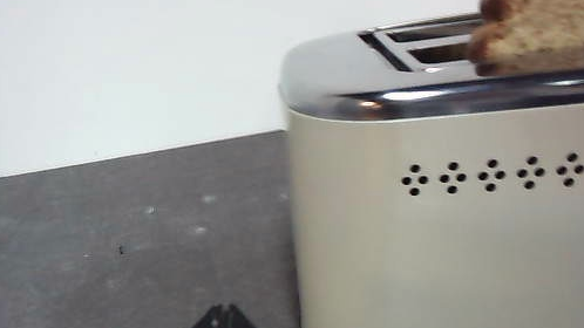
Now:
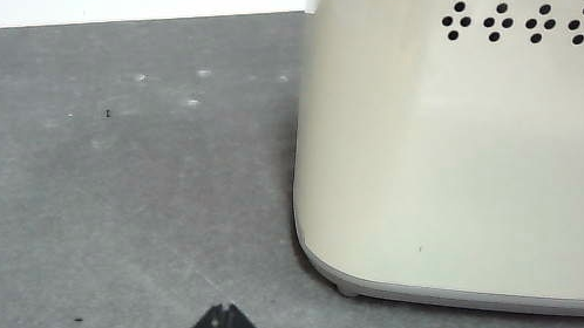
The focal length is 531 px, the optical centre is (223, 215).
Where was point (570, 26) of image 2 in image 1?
[519, 174]
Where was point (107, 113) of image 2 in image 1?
[120, 250]
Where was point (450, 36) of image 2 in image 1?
[412, 193]
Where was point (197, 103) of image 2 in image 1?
[204, 231]
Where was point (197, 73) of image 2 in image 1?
[202, 200]
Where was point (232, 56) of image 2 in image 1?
[234, 180]
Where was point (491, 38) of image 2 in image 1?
[450, 190]
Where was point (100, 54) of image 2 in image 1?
[111, 191]
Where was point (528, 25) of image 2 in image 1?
[481, 177]
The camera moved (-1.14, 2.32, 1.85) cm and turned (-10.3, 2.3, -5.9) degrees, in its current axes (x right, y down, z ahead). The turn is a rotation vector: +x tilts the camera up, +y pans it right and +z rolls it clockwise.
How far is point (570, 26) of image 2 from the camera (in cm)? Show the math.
In image 1: (519, 174)
Lens distortion: small
Corrected for the turn = (519, 174) rotated by (10.3, -2.3, 5.9) degrees = (506, 108)
Shift in y = 108 − 26 = 82 px
Pixels from centre = 108 − 215 = -107 px
Depth = (focal length × move down − pixels from centre × move ahead) ÷ shift = (531 × 2.32 − (-107) × 1.85) ÷ 82 = (1231.92 − (-197.95)) ÷ 82 = 1429.87 ÷ 82 = 17.4 cm
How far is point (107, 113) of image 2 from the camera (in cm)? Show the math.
In image 1: (120, 250)
Lens distortion: small
Corrected for the turn = (120, 250) rotated by (10.3, -2.3, 5.9) degrees = (99, 142)
Shift in y = 142 − 113 = 29 px
Pixels from centre = 142 − 215 = -73 px
Depth = (focal length × move down − pixels from centre × move ahead) ÷ shift = (531 × 2.32 − (-73) × 1.85) ÷ 29 = (1231.92 − (-135.05)) ÷ 29 = 1366.97 ÷ 29 = 47.1 cm
